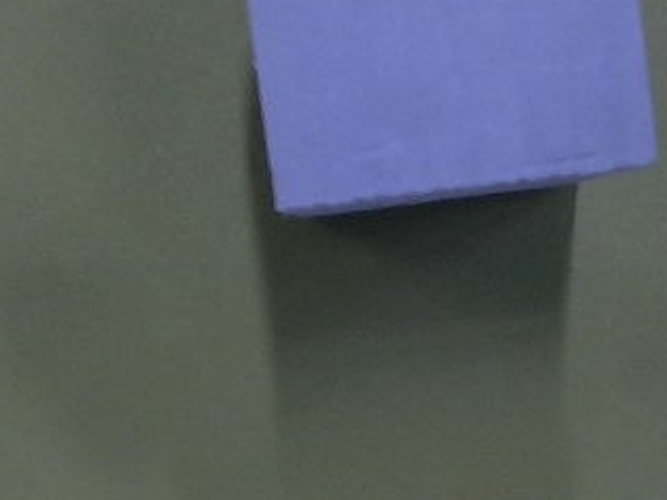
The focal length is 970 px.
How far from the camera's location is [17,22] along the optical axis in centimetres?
21.2

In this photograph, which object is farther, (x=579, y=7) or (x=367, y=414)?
(x=367, y=414)

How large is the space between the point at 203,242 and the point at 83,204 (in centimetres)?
2.7

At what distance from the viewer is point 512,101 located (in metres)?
0.148

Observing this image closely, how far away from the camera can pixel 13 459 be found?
8.40 inches

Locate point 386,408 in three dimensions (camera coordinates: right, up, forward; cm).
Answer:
(1.1, -3.4, 21.0)

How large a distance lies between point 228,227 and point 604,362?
8.6 centimetres

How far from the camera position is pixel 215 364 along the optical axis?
8.31 inches

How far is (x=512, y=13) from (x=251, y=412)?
0.346 ft

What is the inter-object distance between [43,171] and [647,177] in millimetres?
130

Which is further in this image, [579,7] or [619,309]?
[619,309]

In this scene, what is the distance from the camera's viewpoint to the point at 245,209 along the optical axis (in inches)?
8.28

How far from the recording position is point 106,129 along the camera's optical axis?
8.32 inches

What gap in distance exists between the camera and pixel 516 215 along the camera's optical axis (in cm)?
20.8

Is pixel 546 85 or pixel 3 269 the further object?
pixel 3 269

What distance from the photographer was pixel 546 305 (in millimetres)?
208

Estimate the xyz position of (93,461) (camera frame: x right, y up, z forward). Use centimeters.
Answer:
(-5.2, -4.6, 21.3)

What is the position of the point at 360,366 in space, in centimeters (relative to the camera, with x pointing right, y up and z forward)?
(0.6, -2.5, 21.0)

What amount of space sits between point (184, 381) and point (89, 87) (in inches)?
2.61

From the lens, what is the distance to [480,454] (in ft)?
0.685

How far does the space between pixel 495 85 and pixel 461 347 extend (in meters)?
0.076
